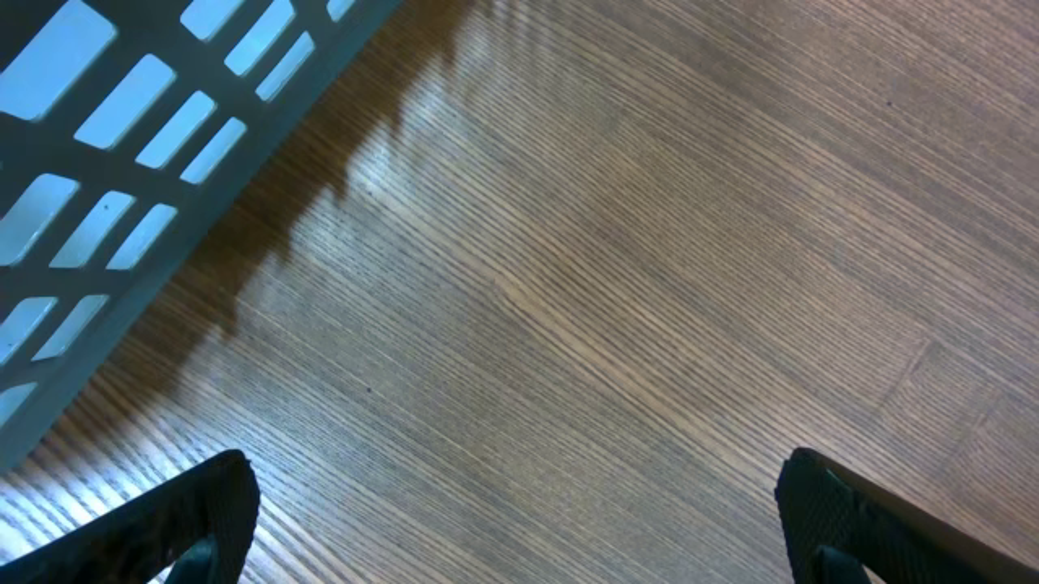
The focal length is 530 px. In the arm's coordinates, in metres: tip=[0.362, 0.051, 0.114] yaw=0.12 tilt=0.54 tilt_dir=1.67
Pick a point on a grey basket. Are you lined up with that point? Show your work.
Grey basket: pixel (159, 90)
Spot straight below the gripper: (515, 401)
Gap right in the picture ≈ -0.097 m
Gap up in the picture ≈ 0.091 m
Picture right, in the arm's axes = (cos(yaw), sin(yaw)) = (cos(0.12), sin(0.12)) = (0.993, 0.120)
Picture up, in the arm's axes = (-sin(yaw), cos(yaw)) = (-0.120, 0.993)
Move = gap right · picture right + gap up · picture up = -0.097 · (0.993, 0.120) + 0.091 · (-0.120, 0.993) = (-0.107, 0.079) m
Goal = tip + move = (0.362, 0.051) + (-0.107, 0.079) = (0.255, 0.130) m
Length of the move = √((-0.107)² + 0.079²) = 0.133 m
Lined up (within 0.02 m)? 0.133 ≥ 0.02, so no
